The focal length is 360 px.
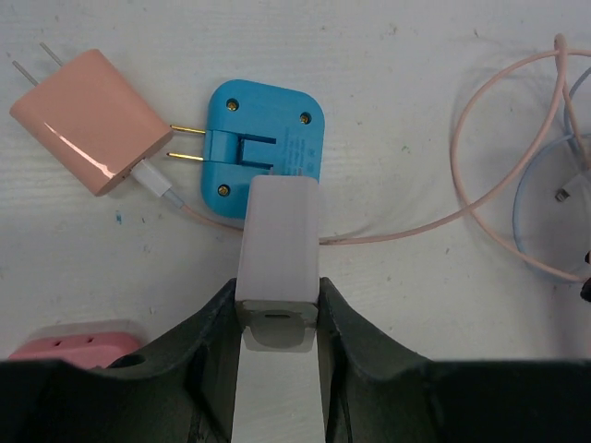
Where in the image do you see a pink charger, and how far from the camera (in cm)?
(88, 120), 13.9 cm

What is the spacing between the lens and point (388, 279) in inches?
8.38

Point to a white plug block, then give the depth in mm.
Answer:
(280,240), 123 mm

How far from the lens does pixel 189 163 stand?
6.88 inches

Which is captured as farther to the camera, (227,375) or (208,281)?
(208,281)

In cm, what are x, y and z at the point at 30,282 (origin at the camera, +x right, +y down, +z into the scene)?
(-12.0, 2.6, 15.7)

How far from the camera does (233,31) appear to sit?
0.177m

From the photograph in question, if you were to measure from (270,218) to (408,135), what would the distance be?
123 mm

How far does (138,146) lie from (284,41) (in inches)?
3.72

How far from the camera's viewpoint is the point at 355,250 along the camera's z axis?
0.205 m

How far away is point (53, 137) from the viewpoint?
135mm

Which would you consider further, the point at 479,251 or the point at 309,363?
the point at 479,251

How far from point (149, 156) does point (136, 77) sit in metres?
0.039

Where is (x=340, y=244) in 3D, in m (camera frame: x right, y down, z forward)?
(0.022, 0.011, 0.201)

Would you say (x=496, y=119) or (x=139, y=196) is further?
(x=496, y=119)

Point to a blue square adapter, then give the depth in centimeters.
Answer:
(268, 138), 17.1 centimeters

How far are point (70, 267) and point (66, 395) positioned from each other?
150 millimetres

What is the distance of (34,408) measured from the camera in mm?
32

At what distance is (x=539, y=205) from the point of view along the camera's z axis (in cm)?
24.7

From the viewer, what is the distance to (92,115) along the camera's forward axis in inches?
5.49

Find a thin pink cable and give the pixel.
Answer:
(470, 209)
